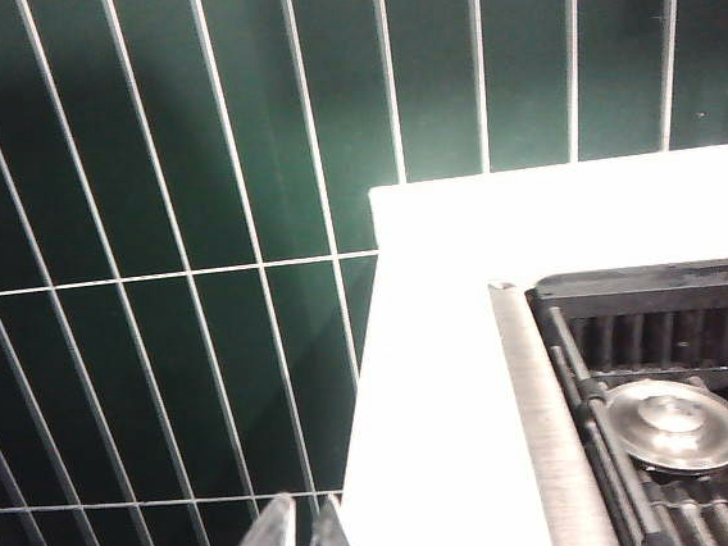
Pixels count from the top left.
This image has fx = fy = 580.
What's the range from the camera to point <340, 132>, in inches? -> 21.2 inches
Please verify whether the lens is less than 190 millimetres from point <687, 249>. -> no
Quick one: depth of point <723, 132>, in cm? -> 51.3 centimetres
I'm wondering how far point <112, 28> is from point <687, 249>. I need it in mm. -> 519 millimetres
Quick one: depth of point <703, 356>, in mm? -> 415 millimetres
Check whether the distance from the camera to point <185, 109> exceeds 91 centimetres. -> no
